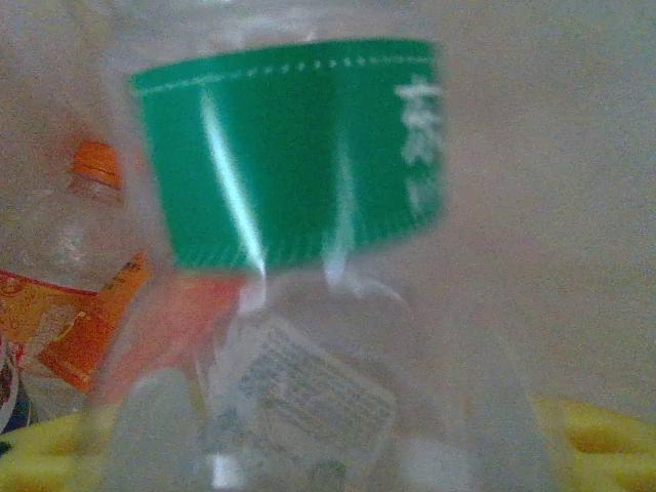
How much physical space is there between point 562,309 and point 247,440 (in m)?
0.262

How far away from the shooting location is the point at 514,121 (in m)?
0.291

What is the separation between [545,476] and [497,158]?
26.2 centimetres

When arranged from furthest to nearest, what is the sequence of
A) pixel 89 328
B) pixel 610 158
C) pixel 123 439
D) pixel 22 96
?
1. pixel 610 158
2. pixel 22 96
3. pixel 89 328
4. pixel 123 439

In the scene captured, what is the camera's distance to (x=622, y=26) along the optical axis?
0.999 feet

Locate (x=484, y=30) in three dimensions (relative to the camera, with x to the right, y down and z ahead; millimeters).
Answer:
(111, -157, 284)

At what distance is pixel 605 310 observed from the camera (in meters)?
0.301

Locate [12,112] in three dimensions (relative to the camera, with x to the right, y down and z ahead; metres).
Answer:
(-0.180, -0.078, 0.226)

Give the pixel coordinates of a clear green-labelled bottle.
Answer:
(297,154)

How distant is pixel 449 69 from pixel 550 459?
273mm

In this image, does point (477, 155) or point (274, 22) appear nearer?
point (274, 22)

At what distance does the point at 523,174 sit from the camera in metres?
0.292

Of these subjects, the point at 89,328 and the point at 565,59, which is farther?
the point at 565,59

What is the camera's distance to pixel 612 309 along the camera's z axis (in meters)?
0.302

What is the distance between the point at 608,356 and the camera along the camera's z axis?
299 mm

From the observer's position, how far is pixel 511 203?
11.43 inches

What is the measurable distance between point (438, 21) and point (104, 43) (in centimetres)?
21.6

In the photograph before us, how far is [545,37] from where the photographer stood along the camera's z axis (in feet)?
0.967
